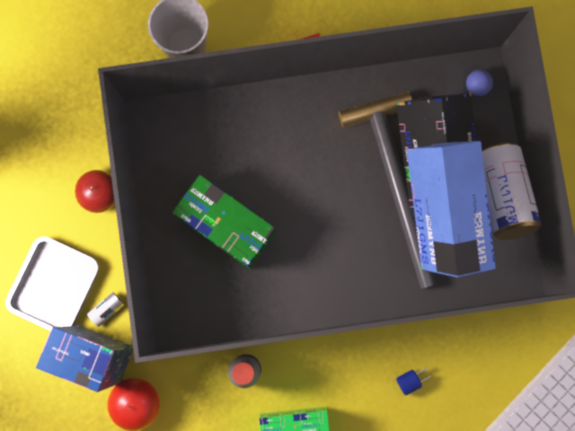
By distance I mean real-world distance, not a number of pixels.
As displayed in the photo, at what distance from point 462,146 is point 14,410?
75.7cm

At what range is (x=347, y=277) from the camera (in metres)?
1.378

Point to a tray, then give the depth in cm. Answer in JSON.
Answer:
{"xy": [53, 285], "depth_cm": 137.7}

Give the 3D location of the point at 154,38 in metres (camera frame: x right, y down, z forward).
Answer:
(-0.192, -0.256, 1.323)

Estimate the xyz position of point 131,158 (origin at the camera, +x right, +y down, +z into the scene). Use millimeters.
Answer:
(-238, -87, 1396)

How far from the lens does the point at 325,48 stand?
1.286 metres

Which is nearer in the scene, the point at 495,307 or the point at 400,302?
the point at 495,307

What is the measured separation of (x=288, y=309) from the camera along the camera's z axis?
1.373m

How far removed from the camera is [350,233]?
138.6 cm

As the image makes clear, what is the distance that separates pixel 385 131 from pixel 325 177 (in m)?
0.114

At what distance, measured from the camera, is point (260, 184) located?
1.394 m

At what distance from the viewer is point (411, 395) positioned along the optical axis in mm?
1362

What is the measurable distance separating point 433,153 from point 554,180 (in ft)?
0.619

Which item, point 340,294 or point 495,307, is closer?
point 495,307

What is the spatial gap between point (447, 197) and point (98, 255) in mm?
542

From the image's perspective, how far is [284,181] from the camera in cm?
139.5

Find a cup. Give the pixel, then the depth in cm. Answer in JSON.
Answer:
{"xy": [179, 27], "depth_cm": 141.1}

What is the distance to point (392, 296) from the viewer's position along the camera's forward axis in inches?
54.15

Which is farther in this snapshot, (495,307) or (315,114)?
(315,114)
